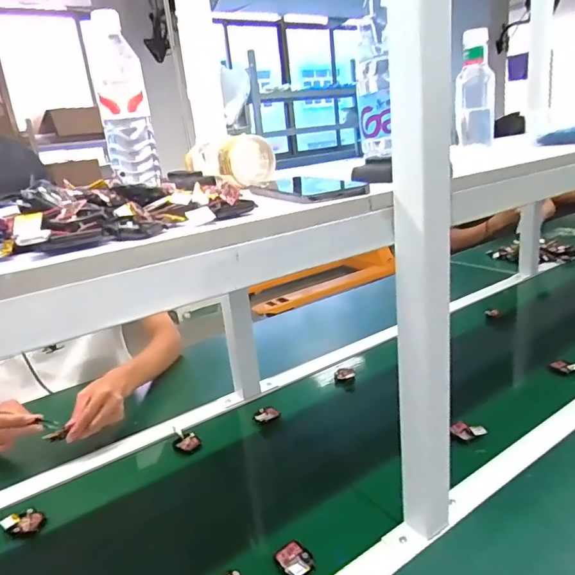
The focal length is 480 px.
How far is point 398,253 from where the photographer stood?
493 mm

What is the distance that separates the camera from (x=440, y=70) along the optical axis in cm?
42.1

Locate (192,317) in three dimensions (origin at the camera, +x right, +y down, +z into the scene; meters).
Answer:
(-0.555, 0.174, 2.812)

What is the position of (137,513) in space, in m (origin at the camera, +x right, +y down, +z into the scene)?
(-0.236, 0.353, 0.756)

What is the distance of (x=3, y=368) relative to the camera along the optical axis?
1000 millimetres

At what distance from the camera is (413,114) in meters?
0.436

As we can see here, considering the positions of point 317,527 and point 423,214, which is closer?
point 423,214

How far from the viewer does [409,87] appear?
43.2 cm

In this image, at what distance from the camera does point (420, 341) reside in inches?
19.90

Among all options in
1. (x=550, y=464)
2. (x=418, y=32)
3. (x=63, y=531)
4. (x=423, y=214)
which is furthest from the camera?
(x=63, y=531)

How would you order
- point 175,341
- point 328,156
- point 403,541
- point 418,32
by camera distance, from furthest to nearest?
point 328,156 → point 175,341 → point 403,541 → point 418,32

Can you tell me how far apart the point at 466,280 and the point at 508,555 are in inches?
43.35

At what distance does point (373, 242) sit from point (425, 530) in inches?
13.83

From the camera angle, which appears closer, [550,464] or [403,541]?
[403,541]

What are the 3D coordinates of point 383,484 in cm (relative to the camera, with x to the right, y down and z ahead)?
(13.5, 27.7, 68.1)

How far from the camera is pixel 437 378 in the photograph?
51.7 centimetres

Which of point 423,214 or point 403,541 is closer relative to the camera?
point 423,214

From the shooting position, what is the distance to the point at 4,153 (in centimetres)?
81.7

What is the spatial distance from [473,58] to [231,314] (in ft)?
1.984

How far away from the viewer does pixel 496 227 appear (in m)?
1.652

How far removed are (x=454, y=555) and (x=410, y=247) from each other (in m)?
0.342

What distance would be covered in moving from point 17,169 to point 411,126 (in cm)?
67.9

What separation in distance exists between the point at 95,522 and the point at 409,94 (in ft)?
2.379
